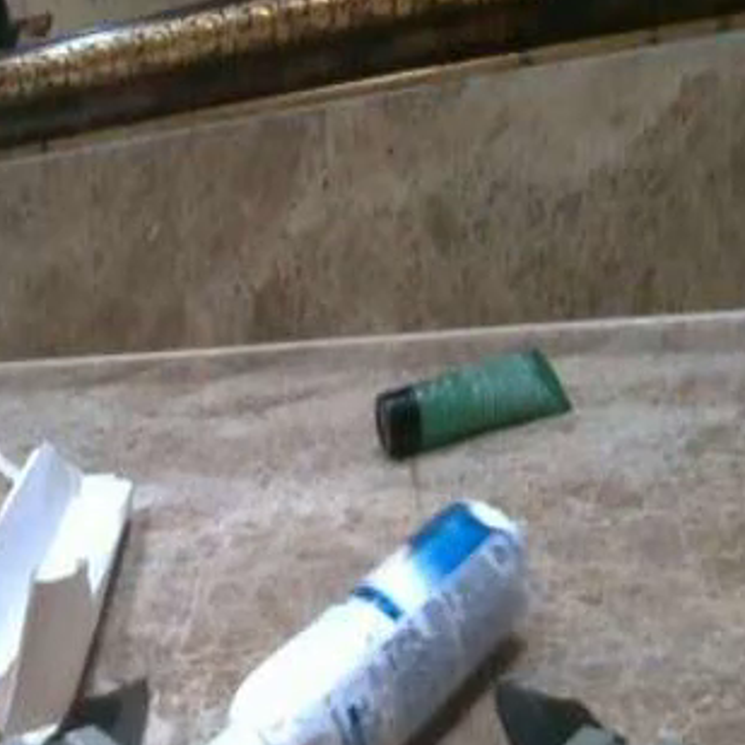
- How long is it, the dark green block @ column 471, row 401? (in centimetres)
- I'd put the dark green block @ column 471, row 401 at 9.9 centimetres.
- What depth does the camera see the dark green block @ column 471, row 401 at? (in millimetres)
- I'd estimate 400 millimetres.
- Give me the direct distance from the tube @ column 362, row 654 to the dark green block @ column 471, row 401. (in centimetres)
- It comes to 20.0 centimetres.
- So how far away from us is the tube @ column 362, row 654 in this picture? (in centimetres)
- That's 22.5 centimetres.
